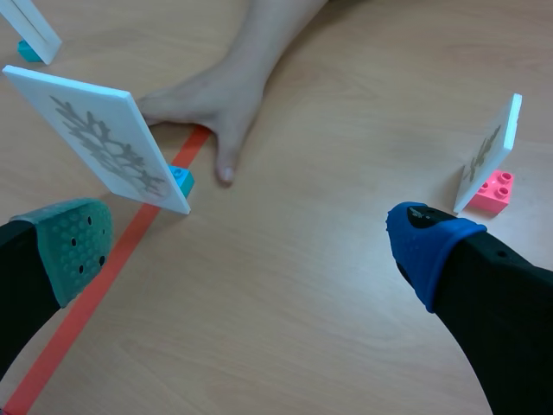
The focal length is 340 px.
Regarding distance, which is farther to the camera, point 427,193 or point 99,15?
point 99,15

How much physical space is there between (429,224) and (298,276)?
0.21 m

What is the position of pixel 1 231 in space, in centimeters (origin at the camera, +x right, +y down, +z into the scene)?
(-7.0, 0.6, 8.3)

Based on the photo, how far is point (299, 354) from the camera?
0.27 m

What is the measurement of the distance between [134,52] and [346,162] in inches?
12.92

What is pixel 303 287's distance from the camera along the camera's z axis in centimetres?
29.0

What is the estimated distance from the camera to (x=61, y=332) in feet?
0.93

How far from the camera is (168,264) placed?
308 mm

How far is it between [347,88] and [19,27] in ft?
1.34

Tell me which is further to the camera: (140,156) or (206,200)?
(206,200)

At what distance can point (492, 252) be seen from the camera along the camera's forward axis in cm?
7.5

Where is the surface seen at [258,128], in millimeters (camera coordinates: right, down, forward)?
(-26, -86, 375)

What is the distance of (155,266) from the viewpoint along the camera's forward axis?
30.7 cm

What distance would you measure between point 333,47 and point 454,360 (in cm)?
37.0

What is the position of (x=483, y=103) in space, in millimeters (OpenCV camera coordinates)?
(223, -114, 370)

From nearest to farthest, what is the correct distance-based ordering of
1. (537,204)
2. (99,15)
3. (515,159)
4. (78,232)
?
(78,232) < (537,204) < (515,159) < (99,15)

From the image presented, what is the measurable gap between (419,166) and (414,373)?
0.625 ft

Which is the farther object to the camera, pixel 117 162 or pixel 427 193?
pixel 427 193

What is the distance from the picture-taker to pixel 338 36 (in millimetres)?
438

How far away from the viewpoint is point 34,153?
379 mm

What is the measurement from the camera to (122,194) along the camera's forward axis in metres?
0.34

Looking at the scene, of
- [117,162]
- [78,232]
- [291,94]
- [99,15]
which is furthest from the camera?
[99,15]

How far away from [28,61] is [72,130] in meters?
0.31
